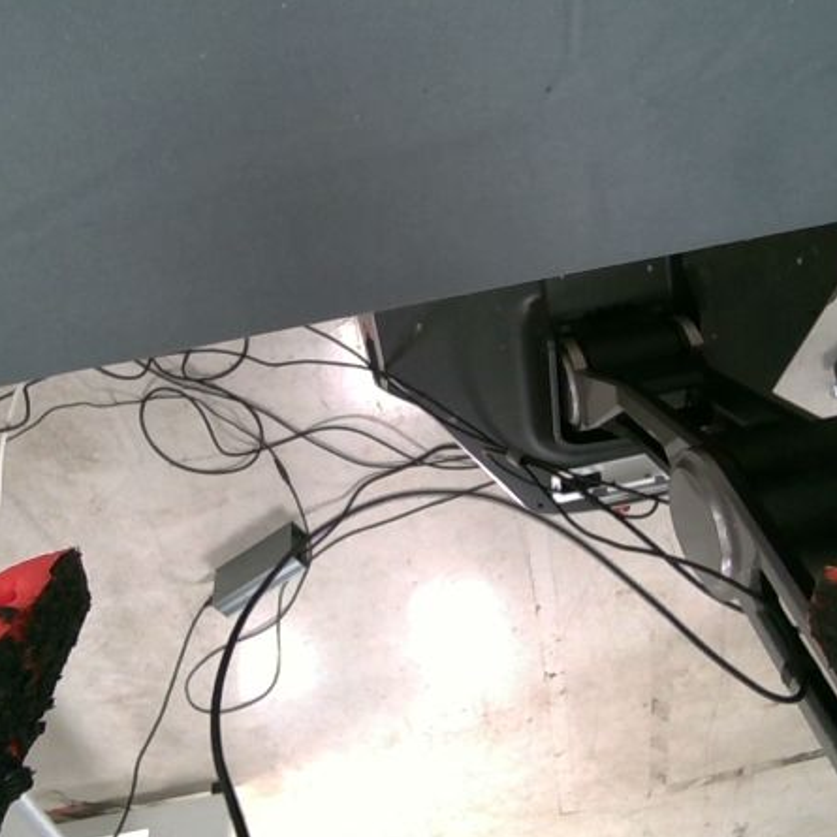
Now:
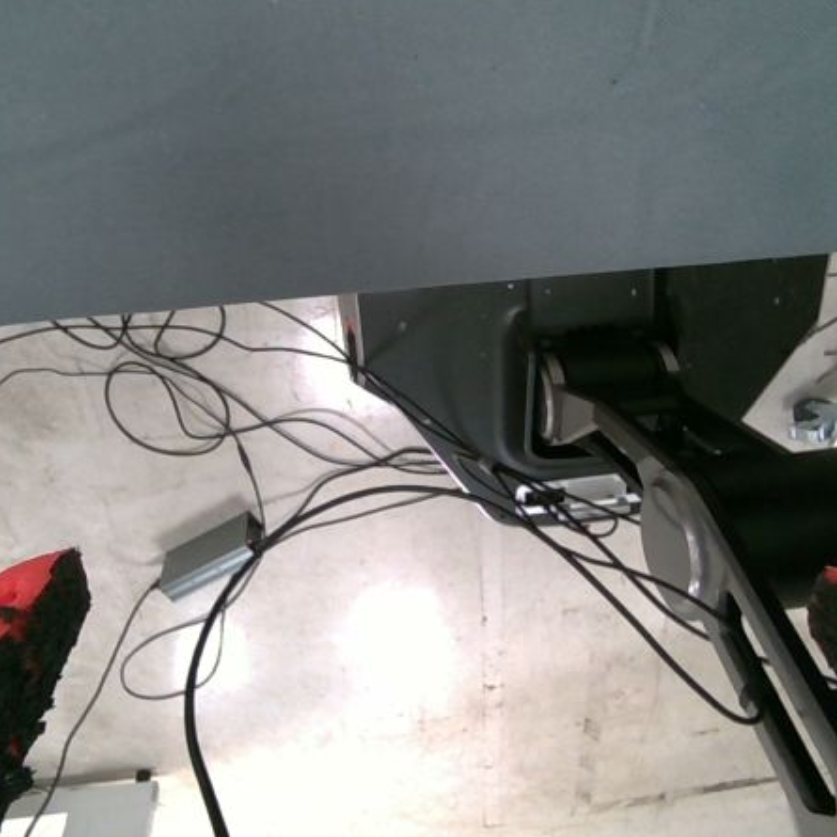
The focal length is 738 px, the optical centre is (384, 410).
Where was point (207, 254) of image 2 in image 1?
[175, 302]
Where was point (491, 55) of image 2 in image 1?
[422, 79]
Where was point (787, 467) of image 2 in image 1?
[814, 435]
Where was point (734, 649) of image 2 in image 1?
[772, 627]
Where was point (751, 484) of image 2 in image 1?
[775, 456]
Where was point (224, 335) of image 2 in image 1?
[248, 354]
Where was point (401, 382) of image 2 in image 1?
[423, 383]
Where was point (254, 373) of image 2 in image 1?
[283, 387]
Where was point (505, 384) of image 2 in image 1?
[527, 374]
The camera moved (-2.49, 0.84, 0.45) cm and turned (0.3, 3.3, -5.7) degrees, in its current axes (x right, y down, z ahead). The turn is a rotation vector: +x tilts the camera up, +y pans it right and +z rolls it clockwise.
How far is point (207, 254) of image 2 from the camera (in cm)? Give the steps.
Match in image 1: (175, 302)
Lens distortion: small
Without the rotation = (175, 302) rotated by (-0.3, -3.3, 5.7) degrees = (140, 281)
Disparity in x = 140 − 207 = -67 px
Pixels from centre = 140 − 384 = -244 px
Depth = (focal length × move right − pixels from centre × move ahead) ÷ disparity = (738 × (-2.49) − (-244) × 0.45) ÷ (-67) = (-1837.62 − (-109.8)) ÷ (-67) = -1727.82 ÷ (-67) = 25.8 cm
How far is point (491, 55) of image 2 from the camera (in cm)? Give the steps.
Match in image 1: (422, 79)
Lens distortion: small
Without the rotation = (422, 79) rotated by (-0.3, -3.3, 5.7) degrees = (412, 88)
Disparity in x = 412 − 491 = -79 px
Pixels from centre = 412 − 384 = 28 px
Depth = (focal length × move right − pixels from centre × move ahead) ÷ disparity = (738 × (-2.49) − 28 × 0.45) ÷ (-79) = (-1837.62 − 12.6) ÷ (-79) = -1850.22 ÷ (-79) = 23.4 cm
